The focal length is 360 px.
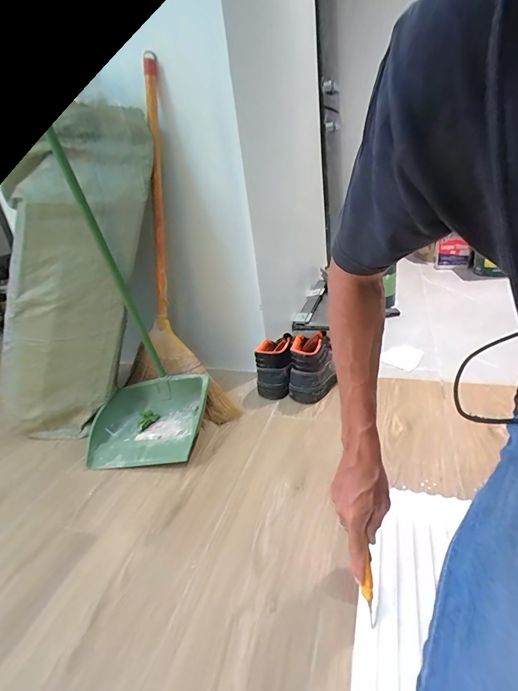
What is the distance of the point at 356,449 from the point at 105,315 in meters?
0.654

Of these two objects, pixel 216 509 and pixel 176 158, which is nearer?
pixel 216 509

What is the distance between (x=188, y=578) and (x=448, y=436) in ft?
1.947

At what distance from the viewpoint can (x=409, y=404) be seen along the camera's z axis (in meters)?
0.890

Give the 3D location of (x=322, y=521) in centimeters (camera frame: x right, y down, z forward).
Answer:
(11.2, 31.3, 63.3)

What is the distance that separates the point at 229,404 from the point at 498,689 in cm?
80.7

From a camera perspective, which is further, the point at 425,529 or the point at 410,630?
the point at 425,529

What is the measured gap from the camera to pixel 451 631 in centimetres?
23.1

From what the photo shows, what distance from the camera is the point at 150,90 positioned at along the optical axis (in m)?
0.860

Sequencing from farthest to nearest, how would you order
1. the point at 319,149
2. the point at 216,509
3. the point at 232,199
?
the point at 319,149, the point at 232,199, the point at 216,509

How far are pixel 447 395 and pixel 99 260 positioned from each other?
927mm

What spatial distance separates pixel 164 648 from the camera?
1.577 ft

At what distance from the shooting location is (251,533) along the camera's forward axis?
62.8cm

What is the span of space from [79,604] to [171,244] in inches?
32.67

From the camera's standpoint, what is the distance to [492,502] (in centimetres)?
29.5

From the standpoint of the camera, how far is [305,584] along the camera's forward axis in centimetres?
54.1

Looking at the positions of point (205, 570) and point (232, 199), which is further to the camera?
point (232, 199)

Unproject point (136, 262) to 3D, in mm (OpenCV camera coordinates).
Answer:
(-315, -213, 918)

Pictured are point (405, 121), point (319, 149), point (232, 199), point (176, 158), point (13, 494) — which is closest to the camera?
point (405, 121)

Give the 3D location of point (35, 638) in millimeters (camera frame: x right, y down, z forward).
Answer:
(-322, 422, 514)

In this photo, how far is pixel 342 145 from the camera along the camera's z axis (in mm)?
2141

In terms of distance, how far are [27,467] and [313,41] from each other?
197.0 centimetres

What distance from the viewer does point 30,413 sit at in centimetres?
89.0
